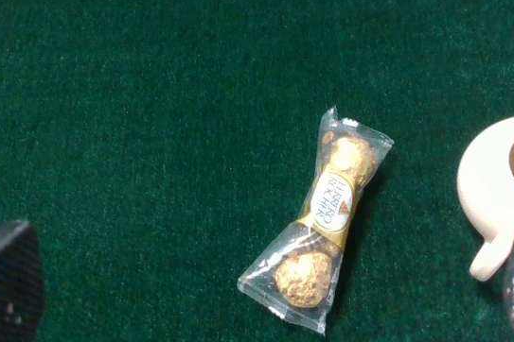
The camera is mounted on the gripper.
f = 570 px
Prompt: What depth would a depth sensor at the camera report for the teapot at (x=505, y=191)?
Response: 326 mm

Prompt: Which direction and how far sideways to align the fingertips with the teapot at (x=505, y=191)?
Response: right 139 mm

